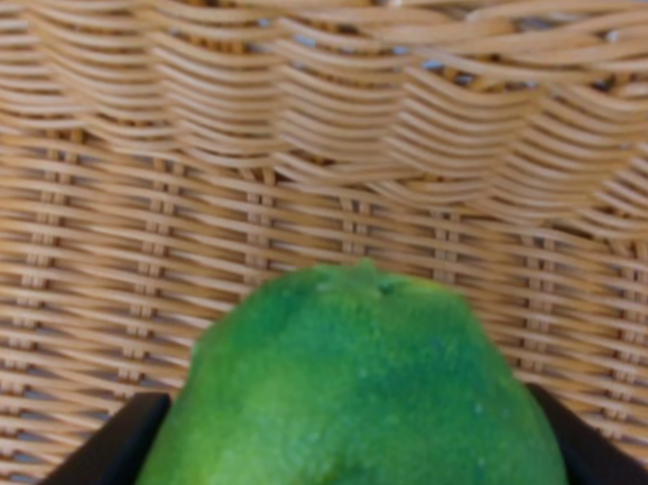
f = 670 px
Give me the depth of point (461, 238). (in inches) 7.1in
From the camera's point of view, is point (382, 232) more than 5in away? Yep
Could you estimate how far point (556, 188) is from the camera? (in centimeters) 16.6cm
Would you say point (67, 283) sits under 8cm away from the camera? Nope
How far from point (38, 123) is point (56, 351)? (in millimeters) 57mm
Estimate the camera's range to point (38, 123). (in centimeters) 16.7cm
